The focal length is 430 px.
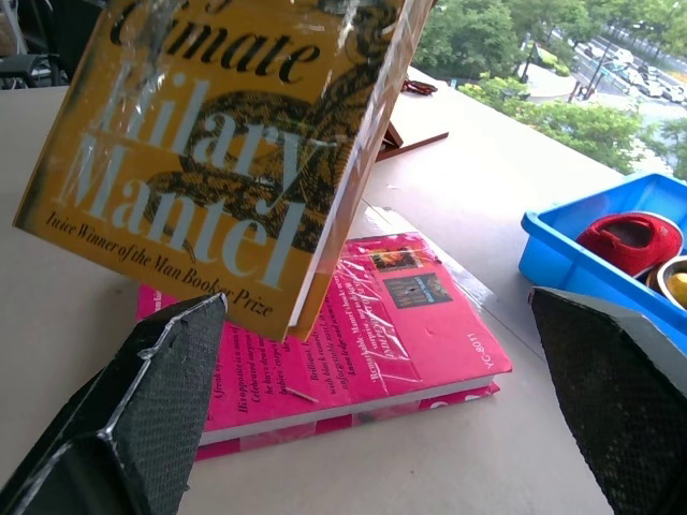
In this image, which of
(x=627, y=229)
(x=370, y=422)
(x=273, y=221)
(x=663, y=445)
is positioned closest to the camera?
(x=663, y=445)

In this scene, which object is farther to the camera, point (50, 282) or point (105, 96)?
point (50, 282)

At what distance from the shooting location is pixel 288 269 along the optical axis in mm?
153

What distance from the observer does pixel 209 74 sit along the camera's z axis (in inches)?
6.80

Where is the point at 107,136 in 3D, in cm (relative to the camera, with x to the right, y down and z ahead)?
(-10.1, -5.2, 18.3)

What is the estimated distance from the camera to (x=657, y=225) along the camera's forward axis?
1.074 ft

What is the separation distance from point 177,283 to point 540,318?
0.419ft

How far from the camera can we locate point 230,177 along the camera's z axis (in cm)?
16.4

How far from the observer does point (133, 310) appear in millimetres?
277

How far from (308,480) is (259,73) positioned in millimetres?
188

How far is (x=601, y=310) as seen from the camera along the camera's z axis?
0.250 feet

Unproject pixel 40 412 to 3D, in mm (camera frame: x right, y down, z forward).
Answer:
(-157, 81, 218)

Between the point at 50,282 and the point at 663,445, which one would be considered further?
the point at 50,282

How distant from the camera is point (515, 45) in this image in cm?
119.3

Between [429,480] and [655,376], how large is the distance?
0.178 m

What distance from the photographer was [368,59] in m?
0.155

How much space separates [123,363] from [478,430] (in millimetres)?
219

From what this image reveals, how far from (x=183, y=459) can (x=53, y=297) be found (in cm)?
26.1

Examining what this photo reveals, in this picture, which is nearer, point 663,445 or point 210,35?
point 663,445

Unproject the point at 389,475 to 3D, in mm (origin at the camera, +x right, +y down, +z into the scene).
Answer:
(25, 111, 213)

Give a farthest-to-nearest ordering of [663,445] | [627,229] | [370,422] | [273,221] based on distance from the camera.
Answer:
[627,229]
[370,422]
[273,221]
[663,445]

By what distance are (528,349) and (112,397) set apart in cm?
27.8

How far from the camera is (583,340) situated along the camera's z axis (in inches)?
3.14
